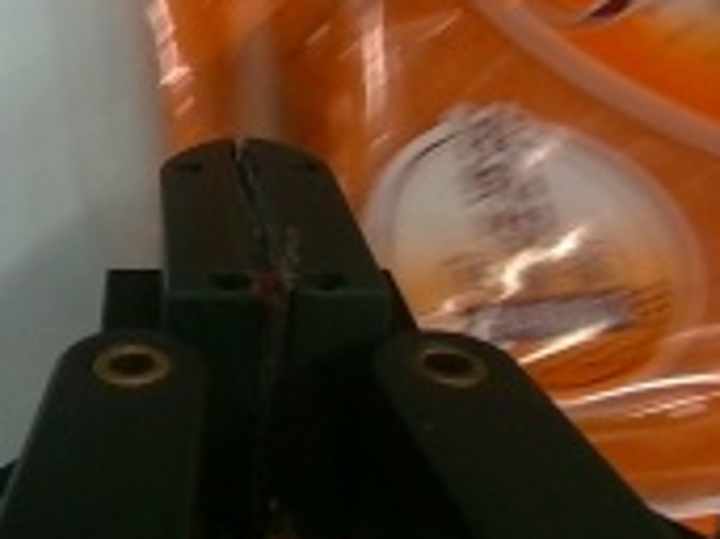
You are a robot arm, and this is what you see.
Of the spot at x=250, y=355 and the spot at x=570, y=334, the one with the larger depth is the spot at x=570, y=334.
Seen from the camera, of the spot at x=414, y=107 and the spot at x=418, y=389 the further one is the spot at x=414, y=107.
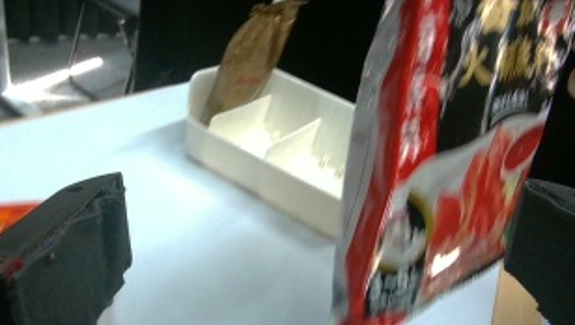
Of the spot at x=478, y=8 and the spot at x=161, y=208, the one with the larger depth is the spot at x=161, y=208.
Seen from the camera, of the spot at x=460, y=34 and the spot at x=38, y=40 the further one is the spot at x=38, y=40.
